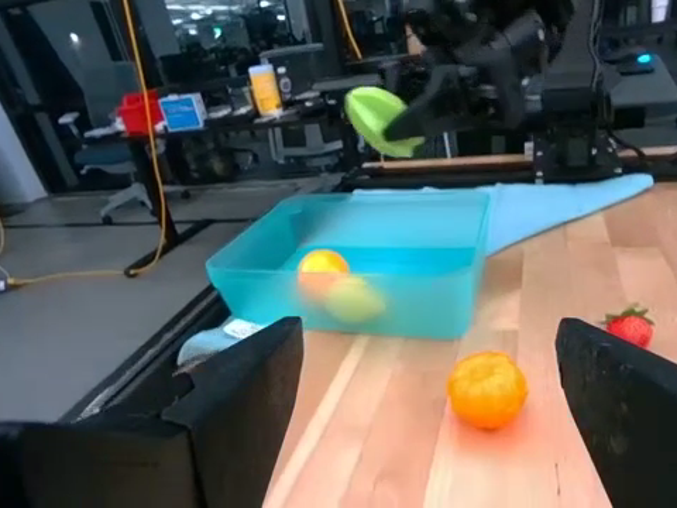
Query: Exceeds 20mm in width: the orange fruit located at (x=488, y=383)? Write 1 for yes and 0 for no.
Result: 1
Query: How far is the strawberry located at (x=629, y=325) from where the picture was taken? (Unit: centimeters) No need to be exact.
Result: 33cm from the camera.
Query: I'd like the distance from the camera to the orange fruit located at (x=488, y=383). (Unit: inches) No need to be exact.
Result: Estimated at 11in.
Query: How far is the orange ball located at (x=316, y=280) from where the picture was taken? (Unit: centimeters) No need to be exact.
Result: It's 39cm away.
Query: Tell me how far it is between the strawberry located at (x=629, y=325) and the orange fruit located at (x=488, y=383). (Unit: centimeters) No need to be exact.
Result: Somewhere around 13cm.
